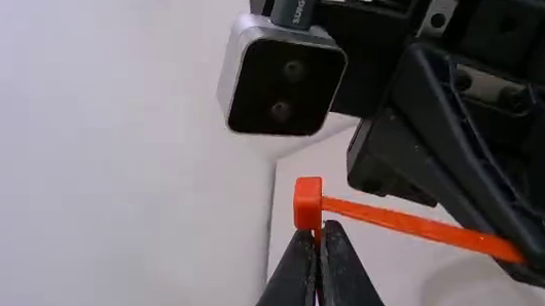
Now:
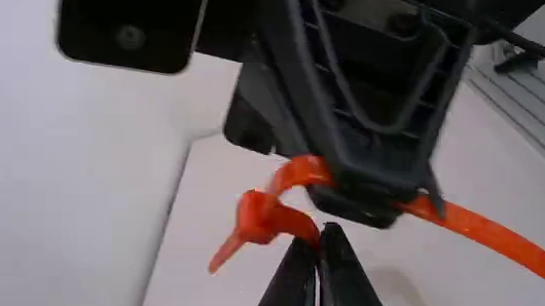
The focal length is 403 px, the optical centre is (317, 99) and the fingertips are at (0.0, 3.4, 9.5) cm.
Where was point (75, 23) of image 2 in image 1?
[242, 105]
